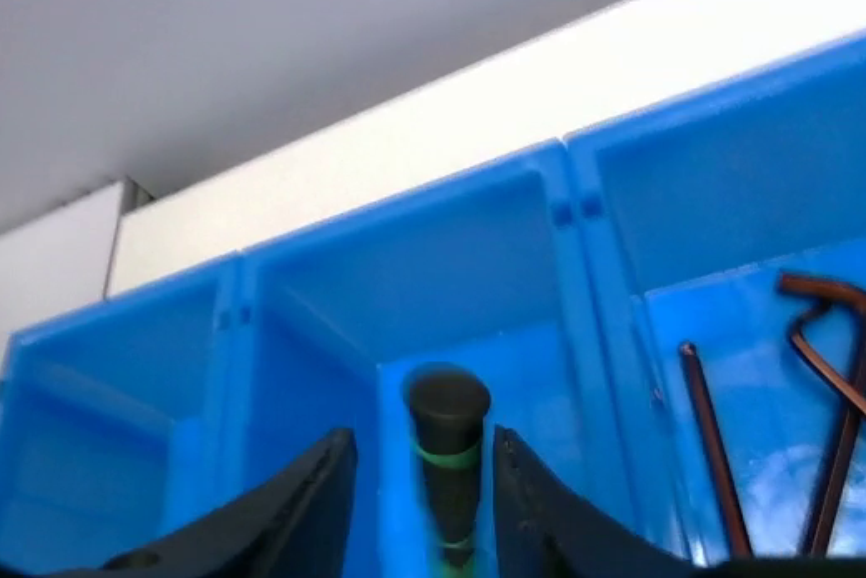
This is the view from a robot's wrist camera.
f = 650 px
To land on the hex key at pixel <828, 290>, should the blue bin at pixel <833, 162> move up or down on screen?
down
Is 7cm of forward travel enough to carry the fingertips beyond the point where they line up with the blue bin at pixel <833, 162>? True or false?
False.
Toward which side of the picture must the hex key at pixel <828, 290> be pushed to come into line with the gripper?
left
